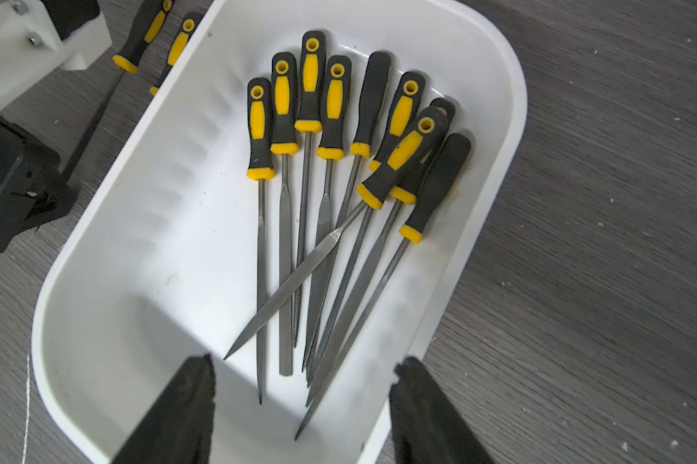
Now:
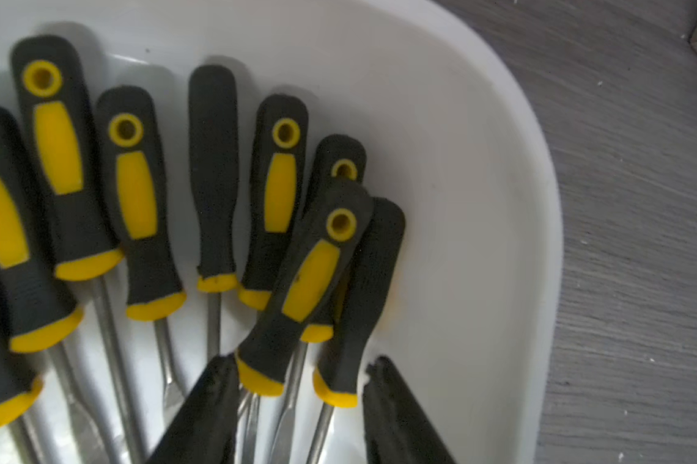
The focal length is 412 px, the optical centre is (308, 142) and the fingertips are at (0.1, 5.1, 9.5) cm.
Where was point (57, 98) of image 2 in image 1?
[315, 53]
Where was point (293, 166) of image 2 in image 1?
[410, 104]
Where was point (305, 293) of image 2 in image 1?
[400, 155]
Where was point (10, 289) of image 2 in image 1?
[277, 124]
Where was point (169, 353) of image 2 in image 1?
[329, 183]
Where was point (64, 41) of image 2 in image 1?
[323, 33]
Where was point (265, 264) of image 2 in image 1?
[387, 150]
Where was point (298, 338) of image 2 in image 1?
[393, 187]
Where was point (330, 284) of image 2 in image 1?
[414, 153]
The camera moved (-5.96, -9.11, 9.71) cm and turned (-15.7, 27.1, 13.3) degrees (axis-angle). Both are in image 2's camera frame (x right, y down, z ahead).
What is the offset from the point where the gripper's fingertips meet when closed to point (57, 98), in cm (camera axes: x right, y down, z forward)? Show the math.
In image 1: (315, 53)
Lens distortion: small, but non-square pixels can throw off triangulation
Depth: about 9.9 cm
Right of the camera = (x - centre x) * depth / focal length = (57 - 308) * 9.9 / 412 = -6.0 cm
Down from the camera = (y - centre y) * depth / focal length = (98 - 142) * 9.9 / 412 = -1.1 cm
Offset = (right, down, depth) - fingertips = (-6.0, -1.1, 9.9) - (0.1, 5.1, 9.5) = (-6.1, -6.2, 0.4) cm
If I closed now, would that point be between the fingertips? no
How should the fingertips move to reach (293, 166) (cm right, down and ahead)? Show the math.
In image 1: (410, 104)
Lens distortion: small
Corrected for the turn = (410, 104) rotated by (15.7, -27.1, -13.3) degrees = (185, -18)
Shift in y = -18 - 166 = -184 px
Pixels from centre = -18 - 142 = -160 px
Depth = (focal length * move down - pixels from centre * move ahead) / shift = (412 * (-9.11) - (-160) * 9.71) / (-184) = (-3753.32 - (-1553.6)) / (-184) = -2199.72 / (-184) = 12.0 cm
Right of the camera = (x - centre x) * depth / focal length = (293 - 308) * 12.0 / 412 = -0.4 cm
Down from the camera = (y - centre y) * depth / focal length = (166 - 142) * 12.0 / 412 = 0.7 cm
Offset = (right, down, depth) - fingertips = (-0.4, 0.7, 12.0) - (0.1, 5.1, 9.5) = (-0.5, -4.4, 2.5) cm
If I closed now, would that point be between the fingertips? no
